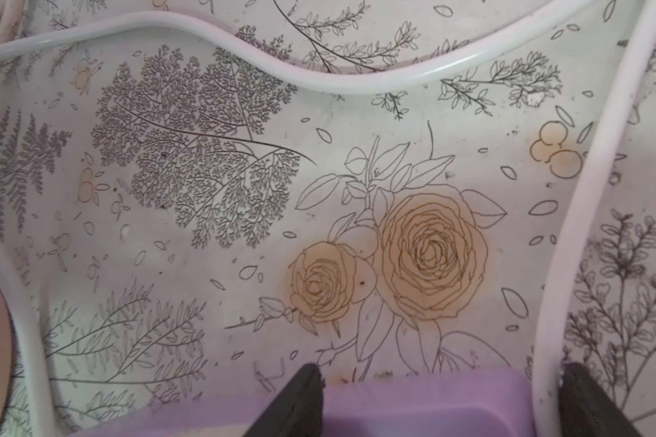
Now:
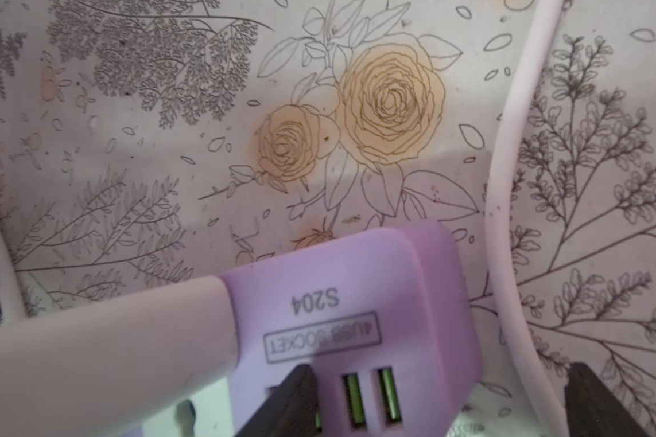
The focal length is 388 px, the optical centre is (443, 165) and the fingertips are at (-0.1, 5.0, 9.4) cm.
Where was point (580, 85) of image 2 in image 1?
[630, 265]
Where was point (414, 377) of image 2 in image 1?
out of view
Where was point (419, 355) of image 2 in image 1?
out of view
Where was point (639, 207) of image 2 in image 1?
out of view
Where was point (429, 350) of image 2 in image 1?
out of view
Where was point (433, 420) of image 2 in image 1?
out of view
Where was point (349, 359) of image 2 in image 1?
out of view
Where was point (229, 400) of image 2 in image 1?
out of view
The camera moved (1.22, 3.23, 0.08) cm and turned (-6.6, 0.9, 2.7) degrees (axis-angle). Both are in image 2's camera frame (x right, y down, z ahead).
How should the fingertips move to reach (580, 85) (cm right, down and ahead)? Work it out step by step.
Same point in image 1: (630, 265)
Lens distortion: small, but non-square pixels can throw off triangulation
Depth by eye ~ 11.0 cm
Right of the camera ~ 3.9 cm
Down from the camera ~ -2.1 cm
From the fingertips = (right, down, depth) - fingertips = (3.9, -2.1, 11.0) - (-0.1, 5.0, 9.4) = (4.0, -7.1, 1.6) cm
Between the fingers? no
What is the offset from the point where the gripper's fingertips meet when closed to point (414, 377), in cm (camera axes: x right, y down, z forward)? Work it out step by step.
Same point in image 1: out of view, so can't triangulate
Depth by eye ~ 8.2 cm
Right of the camera ~ -0.6 cm
Down from the camera ~ 4.2 cm
From the fingertips = (right, down, depth) - fingertips = (-0.6, 4.2, 8.2) - (-0.1, 5.0, 9.4) = (-0.5, -0.8, -1.2) cm
Between the fingers? maybe
